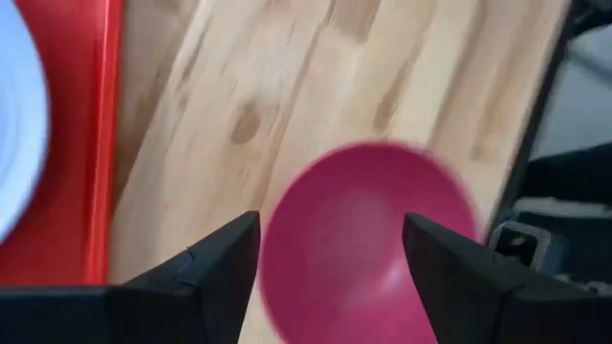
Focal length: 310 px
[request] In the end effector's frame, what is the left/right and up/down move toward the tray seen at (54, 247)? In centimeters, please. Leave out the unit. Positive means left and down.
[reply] +18.6, +6.4
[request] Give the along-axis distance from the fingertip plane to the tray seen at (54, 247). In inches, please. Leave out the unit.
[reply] 3.3
